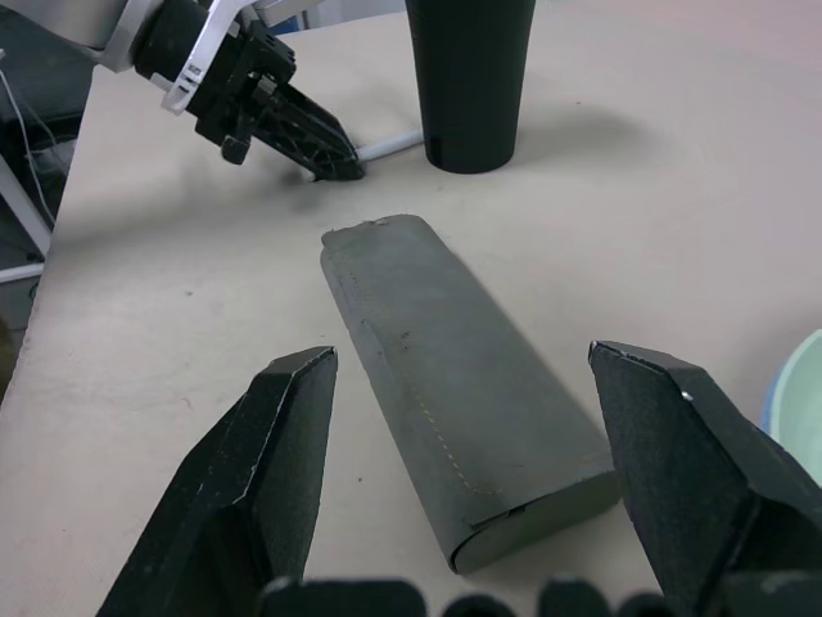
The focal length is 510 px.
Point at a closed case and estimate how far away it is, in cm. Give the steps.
Pixel: (450, 373)
Opposite edges: (382, 409), (530, 344)
Size in pixels = √((530 - 382)² + (409 - 344)²) = 162 px
Actual size ≈ 5.5 cm
Depth = focal length × actual size / size in pixels = 510 × 5.5 / 162 = 17.3 cm
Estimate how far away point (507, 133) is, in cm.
30.4
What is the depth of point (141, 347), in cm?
22.9
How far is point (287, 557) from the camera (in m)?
0.070
